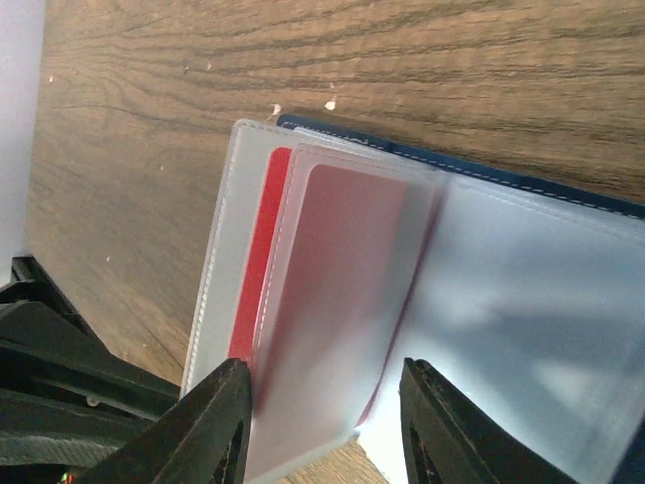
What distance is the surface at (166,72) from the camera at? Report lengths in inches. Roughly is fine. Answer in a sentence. The surface at (166,72) sits 10 in from the camera.
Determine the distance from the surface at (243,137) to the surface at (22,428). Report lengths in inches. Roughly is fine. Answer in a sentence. The straight-line distance between the surface at (243,137) and the surface at (22,428) is 4 in.
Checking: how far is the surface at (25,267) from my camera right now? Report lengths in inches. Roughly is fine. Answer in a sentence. The surface at (25,267) is at a depth of 21 in.
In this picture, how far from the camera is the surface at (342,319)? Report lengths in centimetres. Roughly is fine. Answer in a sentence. From the lens, the surface at (342,319) is about 11 cm away.
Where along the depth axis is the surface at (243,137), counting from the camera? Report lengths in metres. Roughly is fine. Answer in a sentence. The camera sees the surface at (243,137) at a depth of 0.11 m.
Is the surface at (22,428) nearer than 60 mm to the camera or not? nope
